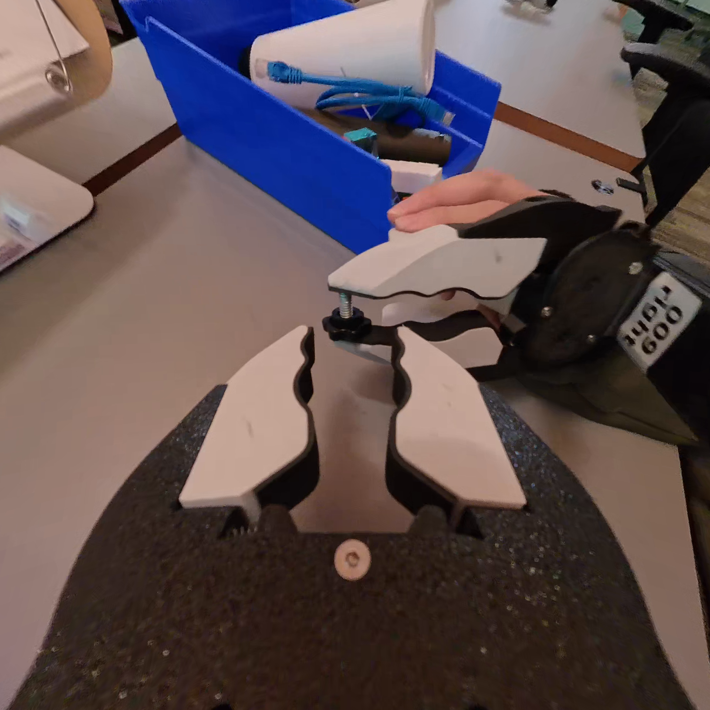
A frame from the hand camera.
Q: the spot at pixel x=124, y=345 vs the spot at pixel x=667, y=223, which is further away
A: spot at pixel x=667, y=223
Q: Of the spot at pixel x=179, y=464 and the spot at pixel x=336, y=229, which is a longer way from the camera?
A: spot at pixel x=336, y=229
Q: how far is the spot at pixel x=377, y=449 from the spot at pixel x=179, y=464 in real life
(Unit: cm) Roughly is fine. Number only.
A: 17
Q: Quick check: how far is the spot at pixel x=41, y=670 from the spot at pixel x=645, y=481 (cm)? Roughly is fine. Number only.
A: 35
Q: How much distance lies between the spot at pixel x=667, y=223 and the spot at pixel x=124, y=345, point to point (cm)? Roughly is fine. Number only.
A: 275
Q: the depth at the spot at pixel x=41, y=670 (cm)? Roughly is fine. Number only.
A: 4
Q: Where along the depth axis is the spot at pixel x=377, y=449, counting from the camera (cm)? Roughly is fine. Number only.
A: 22
